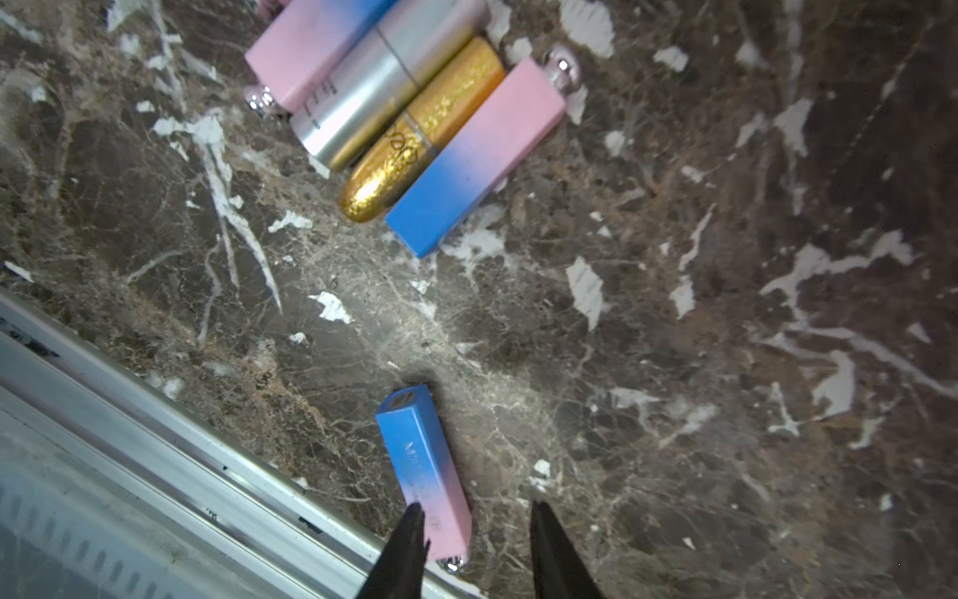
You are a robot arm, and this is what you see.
Estimate the sideways and vertical offset of the gold lipstick @ (464, 84) from the gripper's line of sight. Answer in centimeters.
In its own frame, the gripper should go toward the gold lipstick @ (464, 84) by 0.5 cm left and 9.8 cm up.
My fingers need to get to the pink gloss tube @ (524, 109). Left or right, up or down, forward or back, by how much each? Answer in centimeters.
The hand-frame displacement from the fingertips to the pink gloss tube @ (524, 109) is 1.5 cm right, 9.1 cm up and 6.1 cm forward.
What forward advance puts the fingertips level with the gold lipstick @ (464, 84)? Answer in centimeters.
The forward distance from the fingertips along the approach axis to the gold lipstick @ (464, 84) is 6.8 cm.
